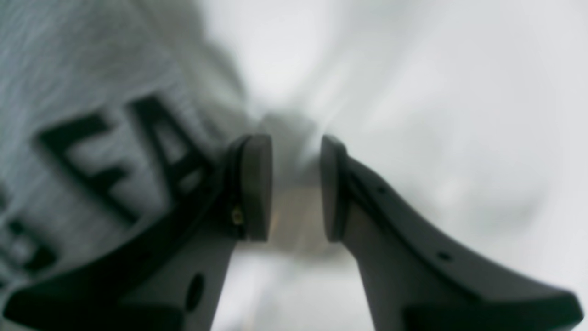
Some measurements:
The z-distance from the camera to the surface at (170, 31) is 0.114m.
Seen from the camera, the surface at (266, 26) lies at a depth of 0.113m.
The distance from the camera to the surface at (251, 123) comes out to 0.118m.
